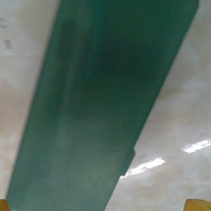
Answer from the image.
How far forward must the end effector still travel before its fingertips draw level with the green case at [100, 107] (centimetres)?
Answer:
5.0 cm.
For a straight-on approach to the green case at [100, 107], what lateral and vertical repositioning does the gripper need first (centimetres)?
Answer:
Right by 0.3 cm and up by 3.0 cm.
